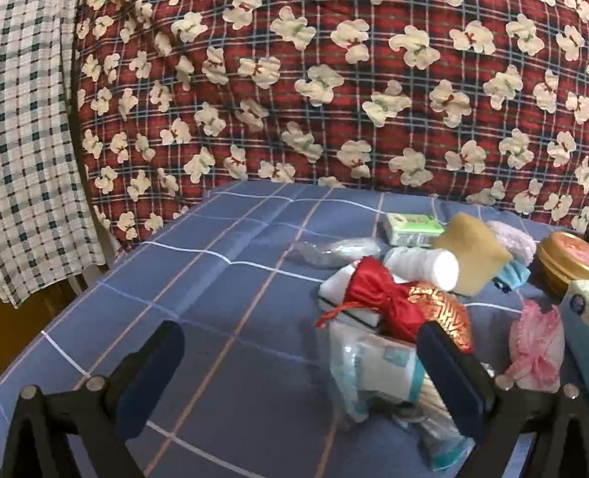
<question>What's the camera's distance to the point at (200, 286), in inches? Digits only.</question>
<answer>10.2</answer>
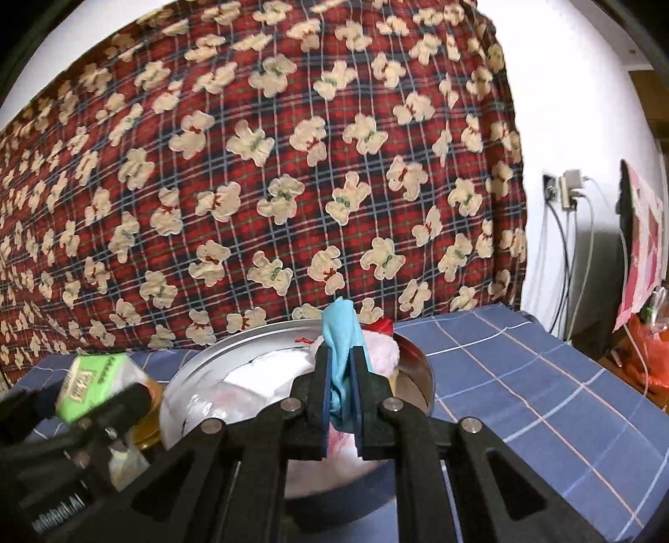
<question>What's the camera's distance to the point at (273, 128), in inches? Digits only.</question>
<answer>13.0</answer>
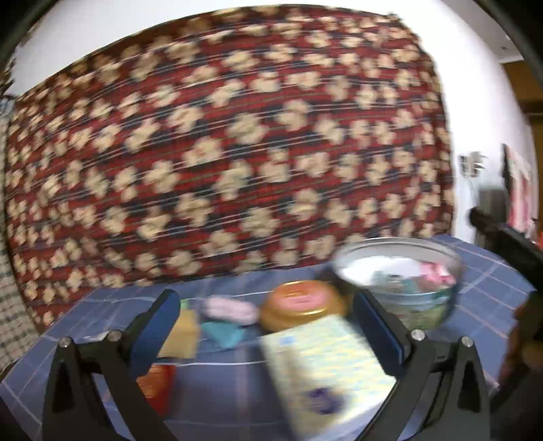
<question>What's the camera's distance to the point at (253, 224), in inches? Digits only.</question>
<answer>18.2</answer>
